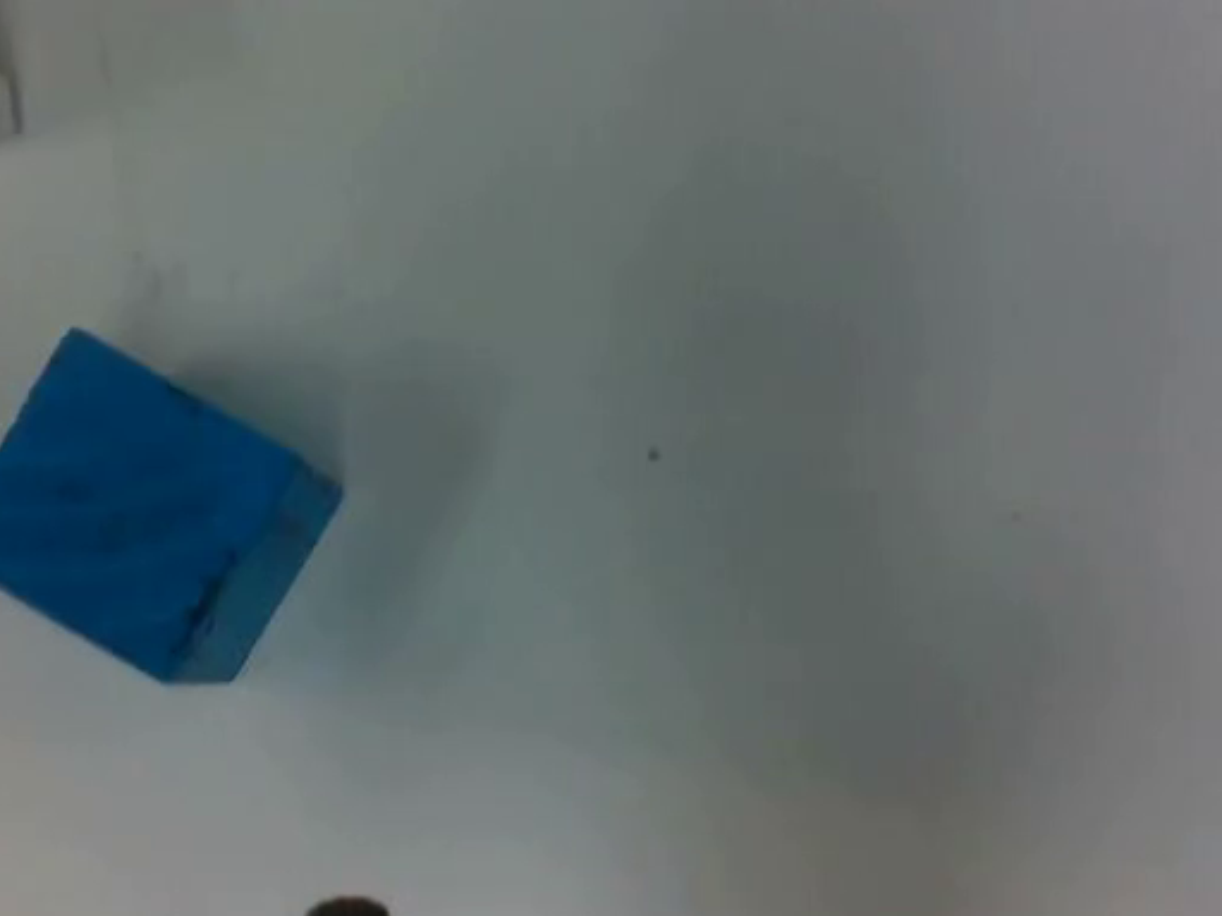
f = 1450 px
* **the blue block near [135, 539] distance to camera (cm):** 26.1
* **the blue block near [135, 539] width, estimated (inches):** 2.5
